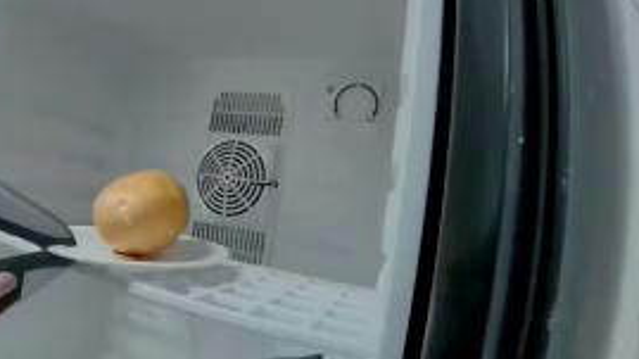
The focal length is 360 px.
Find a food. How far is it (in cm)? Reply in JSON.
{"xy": [141, 210], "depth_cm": 22.3}
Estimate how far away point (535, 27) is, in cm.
8.8
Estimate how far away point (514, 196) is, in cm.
8.4
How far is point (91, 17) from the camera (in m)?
0.30
